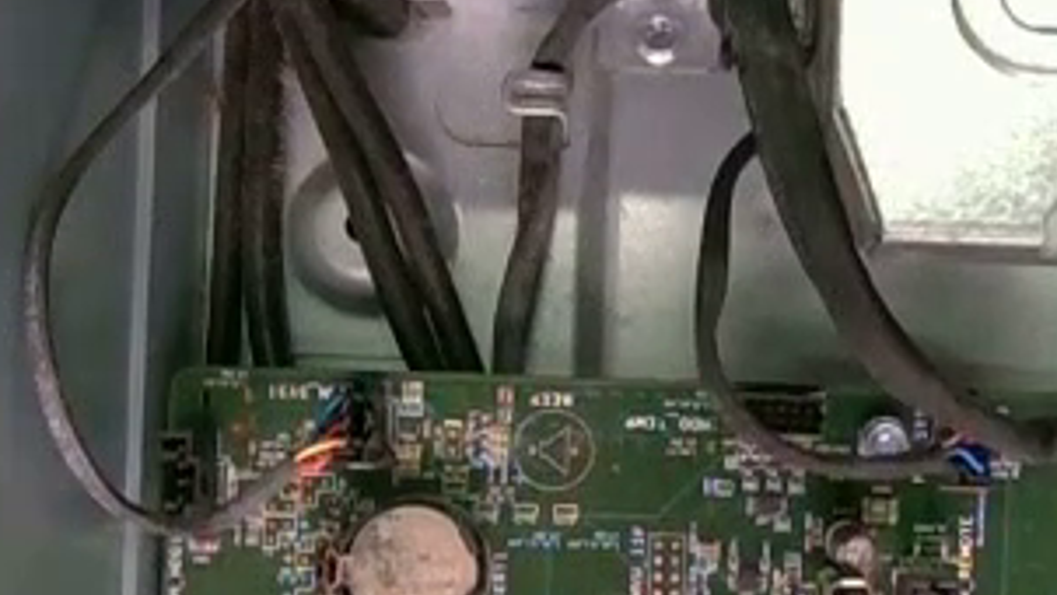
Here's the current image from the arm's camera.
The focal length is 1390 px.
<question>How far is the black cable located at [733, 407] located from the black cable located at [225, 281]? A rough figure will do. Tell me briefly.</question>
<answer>Looks like 9 centimeters.</answer>
